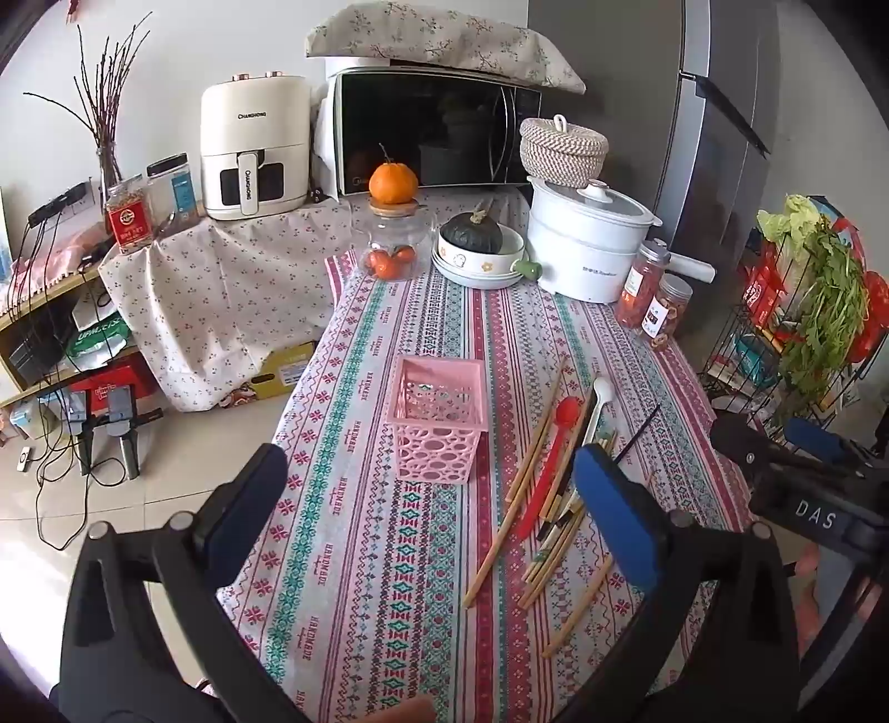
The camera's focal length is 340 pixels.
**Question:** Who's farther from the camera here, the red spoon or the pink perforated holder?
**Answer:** red spoon

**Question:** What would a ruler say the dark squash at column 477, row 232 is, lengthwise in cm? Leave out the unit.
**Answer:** 10.2

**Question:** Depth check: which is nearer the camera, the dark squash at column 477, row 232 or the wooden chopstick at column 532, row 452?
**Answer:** wooden chopstick

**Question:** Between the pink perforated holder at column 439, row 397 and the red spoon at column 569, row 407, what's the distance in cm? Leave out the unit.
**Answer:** 16.6

